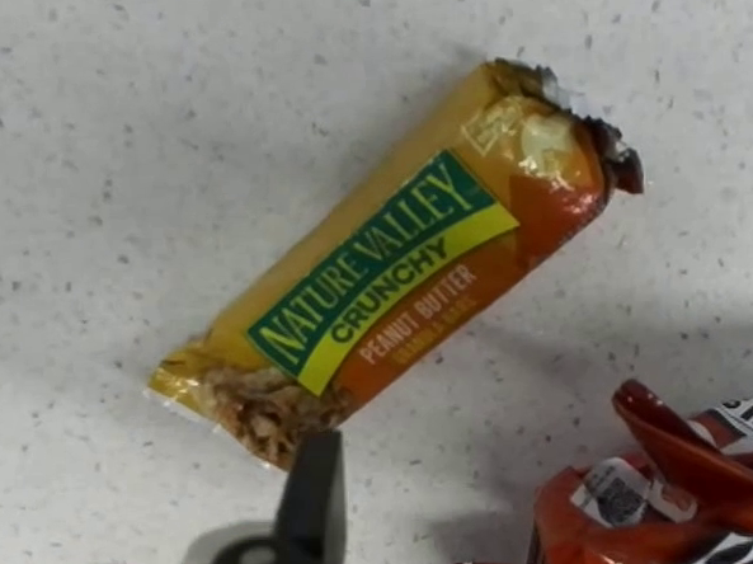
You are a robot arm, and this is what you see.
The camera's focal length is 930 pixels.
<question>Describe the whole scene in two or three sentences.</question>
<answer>A Nature Valley Crunchy peanut butter granola bar in a yellow and orange wrapper lies at an angle on a pale speckled surface. Part of a crumpled red package shows in the bottom right corner. A dark, blurry object, likely part of the gripper, pokes in from the bottom edge.</answer>
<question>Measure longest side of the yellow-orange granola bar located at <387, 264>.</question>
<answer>11.7 cm</answer>
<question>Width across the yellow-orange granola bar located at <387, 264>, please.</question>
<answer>4.2 cm</answer>
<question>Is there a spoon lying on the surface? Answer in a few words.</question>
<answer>No, there's no spoon.</answer>
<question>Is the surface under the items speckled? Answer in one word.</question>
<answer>Yes</answer>
